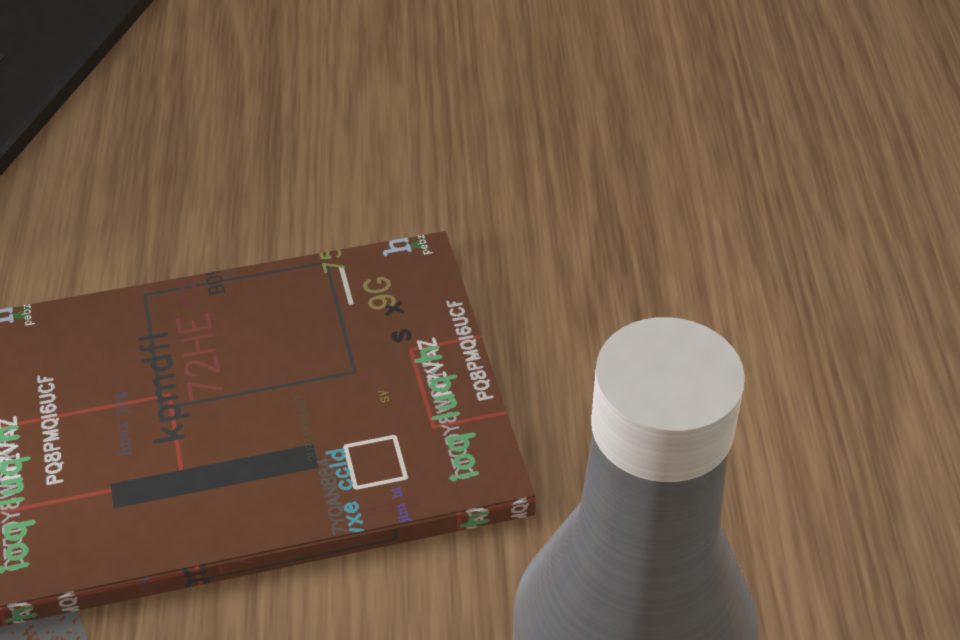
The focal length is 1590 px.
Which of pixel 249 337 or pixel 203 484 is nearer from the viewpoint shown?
pixel 203 484

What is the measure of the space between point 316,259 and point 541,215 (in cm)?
10.1

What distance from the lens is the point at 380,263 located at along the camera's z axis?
64.7 cm

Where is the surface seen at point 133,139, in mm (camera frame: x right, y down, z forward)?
(-156, -81, 715)

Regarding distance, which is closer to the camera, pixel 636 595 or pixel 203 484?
pixel 636 595

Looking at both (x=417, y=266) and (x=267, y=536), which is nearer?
(x=267, y=536)

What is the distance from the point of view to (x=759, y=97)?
2.413 ft

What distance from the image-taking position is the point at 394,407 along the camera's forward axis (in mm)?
597

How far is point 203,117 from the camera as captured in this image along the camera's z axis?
0.725m

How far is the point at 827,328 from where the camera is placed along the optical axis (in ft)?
2.099

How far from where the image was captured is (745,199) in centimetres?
69.0

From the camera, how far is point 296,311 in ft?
2.064

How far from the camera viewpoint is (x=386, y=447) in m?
0.584

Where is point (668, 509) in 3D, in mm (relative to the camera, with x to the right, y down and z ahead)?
(39, 40, 332)

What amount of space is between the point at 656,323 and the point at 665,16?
0.473m

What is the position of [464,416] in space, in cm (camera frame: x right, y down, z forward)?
(-0.6, 3.6, 59.4)

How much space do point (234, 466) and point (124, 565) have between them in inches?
2.13

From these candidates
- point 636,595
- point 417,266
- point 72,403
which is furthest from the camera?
point 417,266

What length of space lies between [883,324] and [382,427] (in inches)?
8.21

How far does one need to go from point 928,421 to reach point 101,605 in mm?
313

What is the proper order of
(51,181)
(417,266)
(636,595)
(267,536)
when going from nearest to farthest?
(636,595), (267,536), (417,266), (51,181)

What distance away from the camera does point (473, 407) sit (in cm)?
59.7

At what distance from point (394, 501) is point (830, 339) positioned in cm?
19.2
